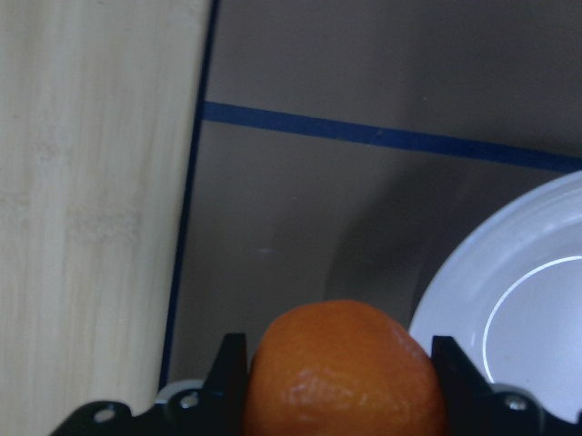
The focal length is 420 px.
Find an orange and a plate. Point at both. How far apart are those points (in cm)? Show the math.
Orange: at (338, 370), depth ≈ 12.2 cm
Plate: at (504, 295), depth ≈ 23.8 cm
Difference across the image ≈ 10.6 cm
Depth difference = 23.8 - 12.2 = 11.6 cm
Straight-line distance = sqrt(difference across the image^2 + depth difference^2) = sqrt(10.6^2 + 11.6^2) = 15.7 cm
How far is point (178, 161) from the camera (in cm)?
21.8
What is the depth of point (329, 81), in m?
0.218
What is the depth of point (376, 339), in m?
0.133
